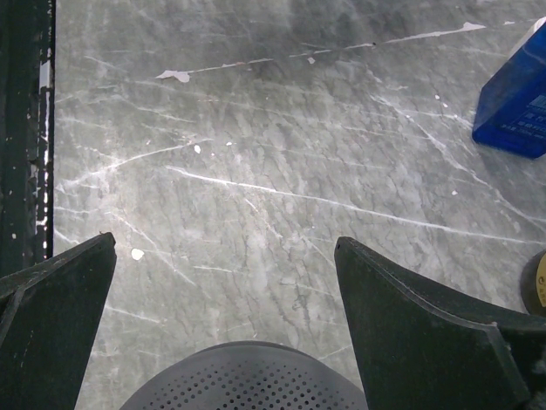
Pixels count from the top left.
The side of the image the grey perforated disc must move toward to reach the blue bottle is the right.
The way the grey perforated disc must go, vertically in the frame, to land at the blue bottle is up.
